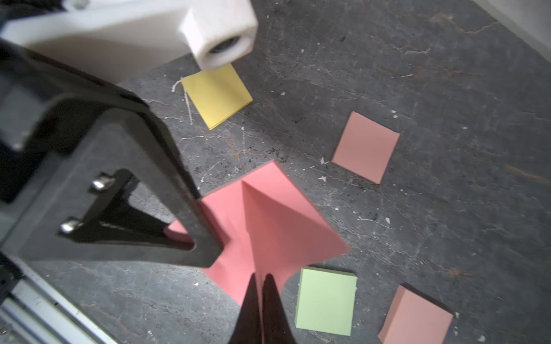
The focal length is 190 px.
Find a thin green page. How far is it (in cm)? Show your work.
Pixel: (326, 287)
Opposite edges: (298, 296), (353, 304)
Size in the image = √((353 - 298)² + (304 - 296)²) = 56 px
Real size ≈ 8.0 cm
Distance = focal length × real size / size in the image = 190 × 8.0 / 56 = 27.1 cm
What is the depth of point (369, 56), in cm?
29.7
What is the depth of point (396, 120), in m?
0.294
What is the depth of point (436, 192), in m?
0.292
